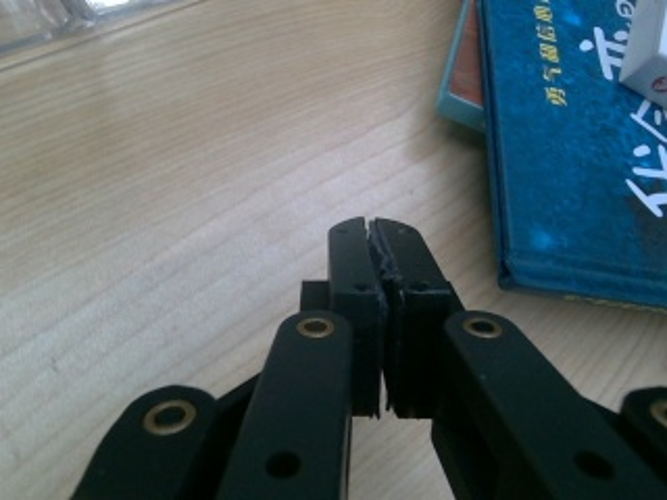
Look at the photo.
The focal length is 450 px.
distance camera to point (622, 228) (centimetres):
14
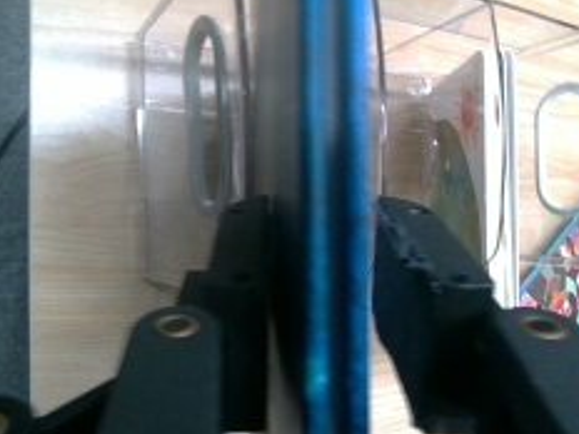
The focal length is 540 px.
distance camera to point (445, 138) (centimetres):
34
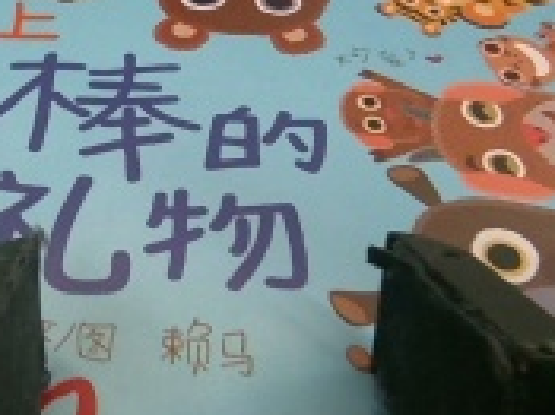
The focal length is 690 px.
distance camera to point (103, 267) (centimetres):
12
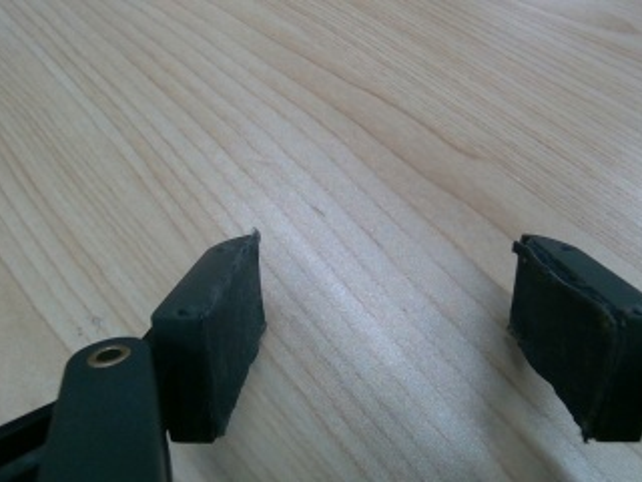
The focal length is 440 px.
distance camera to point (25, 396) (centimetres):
10
